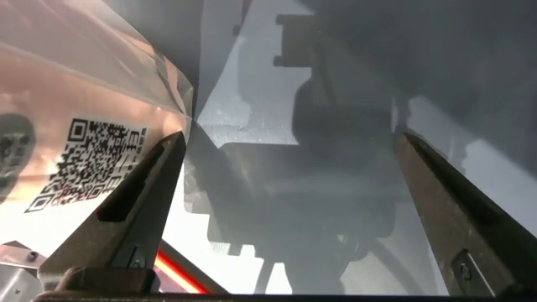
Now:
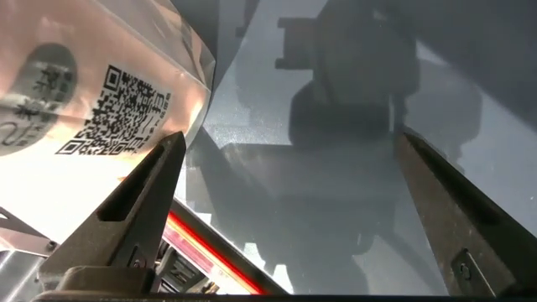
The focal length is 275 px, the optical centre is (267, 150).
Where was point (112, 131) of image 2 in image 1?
[82, 177]
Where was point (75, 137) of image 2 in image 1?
[42, 192]
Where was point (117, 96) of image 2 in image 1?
[85, 146]
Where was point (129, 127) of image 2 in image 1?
[102, 169]
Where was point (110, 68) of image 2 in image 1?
[74, 121]
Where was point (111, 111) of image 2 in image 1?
[79, 160]
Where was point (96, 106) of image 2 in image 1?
[61, 160]
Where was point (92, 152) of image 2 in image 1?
[66, 201]
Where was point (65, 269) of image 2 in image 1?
on the gripper
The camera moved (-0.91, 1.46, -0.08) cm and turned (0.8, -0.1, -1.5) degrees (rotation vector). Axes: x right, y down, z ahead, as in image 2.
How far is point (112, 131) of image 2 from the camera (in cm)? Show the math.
Same point in image 1: (82, 177)
Lens distortion: small
Corrected for the turn = (82, 177) rotated by (-0.8, 0.1, 1.5) degrees = (82, 176)
Disparity in y = 176 - 131 = 45 px
Pixels from centre = 176 - 150 = 26 px
Depth = (focal length * move down - pixels from centre * move ahead) / disparity = (275 * 1.46 - 26 * (-0.08)) / 45 = (401.5 - (-2.08)) / 45 = 403.58 / 45 = 9.0 cm
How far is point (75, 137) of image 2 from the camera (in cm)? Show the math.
Same point in image 1: (42, 192)
Lens distortion: small
Corrected for the turn = (42, 192) rotated by (-0.8, 0.1, 1.5) degrees = (41, 190)
Disparity in y = 190 - 137 = 53 px
Pixels from centre = 190 - 150 = 40 px
Depth = (focal length * move down - pixels from centre * move ahead) / disparity = (275 * 1.46 - 40 * (-0.08)) / 53 = (401.5 - (-3.2)) / 53 = 404.7 / 53 = 7.6 cm
